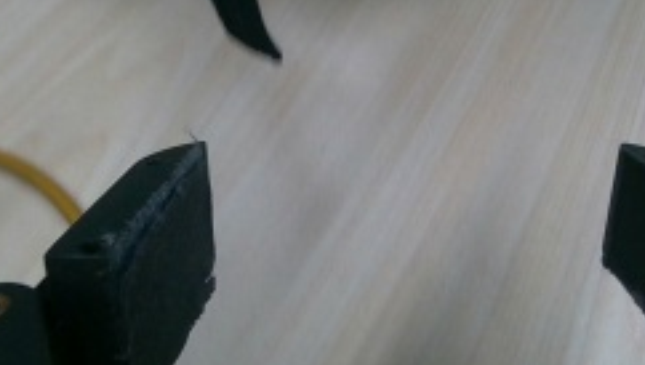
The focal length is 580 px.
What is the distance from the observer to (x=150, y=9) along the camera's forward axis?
0.693 ft

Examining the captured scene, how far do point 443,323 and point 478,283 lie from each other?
0.015 meters

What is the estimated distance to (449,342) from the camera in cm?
15.3

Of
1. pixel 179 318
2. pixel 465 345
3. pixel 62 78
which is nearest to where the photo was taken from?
pixel 179 318

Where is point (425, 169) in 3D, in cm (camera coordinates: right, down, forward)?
(3.1, -0.4, 17.4)

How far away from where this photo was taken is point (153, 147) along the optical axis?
0.187m

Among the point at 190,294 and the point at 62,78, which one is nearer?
the point at 190,294

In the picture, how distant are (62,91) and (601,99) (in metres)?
0.179

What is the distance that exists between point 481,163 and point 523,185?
14 millimetres

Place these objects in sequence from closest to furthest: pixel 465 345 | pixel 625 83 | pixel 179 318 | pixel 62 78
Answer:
pixel 179 318 < pixel 465 345 < pixel 625 83 < pixel 62 78

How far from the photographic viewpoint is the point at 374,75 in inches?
7.45

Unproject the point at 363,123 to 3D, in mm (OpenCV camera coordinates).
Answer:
(13, -19, 183)

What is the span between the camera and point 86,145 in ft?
0.624

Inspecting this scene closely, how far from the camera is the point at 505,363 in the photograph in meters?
0.149

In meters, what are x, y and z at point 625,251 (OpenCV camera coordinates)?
(0.050, 0.011, 0.093)

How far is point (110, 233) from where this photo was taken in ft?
0.237

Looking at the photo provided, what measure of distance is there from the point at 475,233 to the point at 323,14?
0.308 ft

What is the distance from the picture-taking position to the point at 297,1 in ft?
0.676

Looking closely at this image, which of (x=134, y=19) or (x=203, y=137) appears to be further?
(x=134, y=19)

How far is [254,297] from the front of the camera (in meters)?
0.164

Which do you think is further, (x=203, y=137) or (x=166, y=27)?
(x=166, y=27)

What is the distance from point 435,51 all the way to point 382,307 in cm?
8.7

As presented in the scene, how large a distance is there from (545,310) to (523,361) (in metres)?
0.015
